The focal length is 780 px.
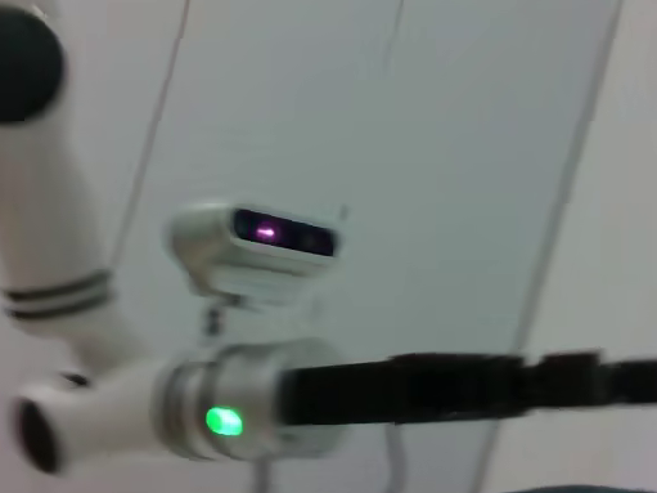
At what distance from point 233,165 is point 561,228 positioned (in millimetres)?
491

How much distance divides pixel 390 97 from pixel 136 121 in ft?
1.21

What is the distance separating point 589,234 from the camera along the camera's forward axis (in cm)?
105.6

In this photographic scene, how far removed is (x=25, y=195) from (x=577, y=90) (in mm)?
923

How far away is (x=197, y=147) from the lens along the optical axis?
3.744 feet

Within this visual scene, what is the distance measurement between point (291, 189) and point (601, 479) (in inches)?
22.58

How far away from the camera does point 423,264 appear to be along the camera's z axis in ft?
3.78

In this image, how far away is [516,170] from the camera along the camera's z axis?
1.16 metres

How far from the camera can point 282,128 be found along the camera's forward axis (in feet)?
3.76

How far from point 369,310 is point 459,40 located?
0.42 m

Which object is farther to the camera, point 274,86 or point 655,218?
point 274,86

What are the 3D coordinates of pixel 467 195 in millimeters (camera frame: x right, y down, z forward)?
(207, -77, 1156)

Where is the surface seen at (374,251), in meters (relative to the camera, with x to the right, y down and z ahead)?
(0.069, 0.008, 1.148)

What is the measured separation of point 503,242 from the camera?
3.798ft

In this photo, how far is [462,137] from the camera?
1157 millimetres

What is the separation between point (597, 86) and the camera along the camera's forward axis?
1157 millimetres

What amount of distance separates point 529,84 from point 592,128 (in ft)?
0.37

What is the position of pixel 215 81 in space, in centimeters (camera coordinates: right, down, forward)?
(-16.3, -23.8, 114.4)

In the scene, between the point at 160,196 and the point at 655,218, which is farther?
the point at 160,196

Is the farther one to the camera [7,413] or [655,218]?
[7,413]

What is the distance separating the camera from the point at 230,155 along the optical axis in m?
1.14
